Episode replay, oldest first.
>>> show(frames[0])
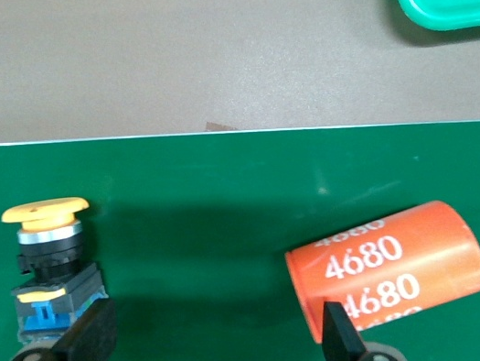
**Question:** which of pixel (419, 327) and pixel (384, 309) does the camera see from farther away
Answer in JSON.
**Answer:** {"estimate": "pixel (419, 327)"}

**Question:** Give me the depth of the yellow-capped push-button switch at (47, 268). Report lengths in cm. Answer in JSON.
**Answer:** {"estimate_cm": 17.4}

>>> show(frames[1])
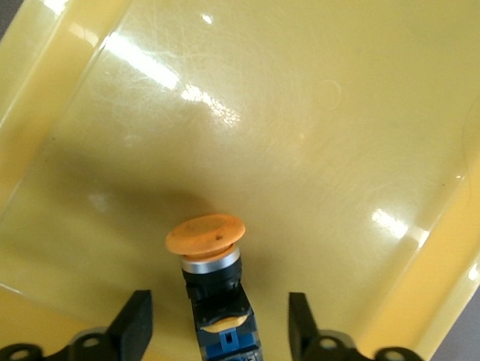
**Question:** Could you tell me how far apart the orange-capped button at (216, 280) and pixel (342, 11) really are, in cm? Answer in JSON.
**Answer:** {"estimate_cm": 15.3}

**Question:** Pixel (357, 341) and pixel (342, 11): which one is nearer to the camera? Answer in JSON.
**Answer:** {"estimate": "pixel (342, 11)"}

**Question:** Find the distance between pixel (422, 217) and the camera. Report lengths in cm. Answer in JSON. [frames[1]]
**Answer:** {"estimate_cm": 22.0}

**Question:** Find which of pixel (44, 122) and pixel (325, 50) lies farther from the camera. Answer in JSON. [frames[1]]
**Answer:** {"estimate": "pixel (325, 50)"}

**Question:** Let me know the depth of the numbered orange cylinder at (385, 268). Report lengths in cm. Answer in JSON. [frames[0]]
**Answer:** {"estimate_cm": 16.1}

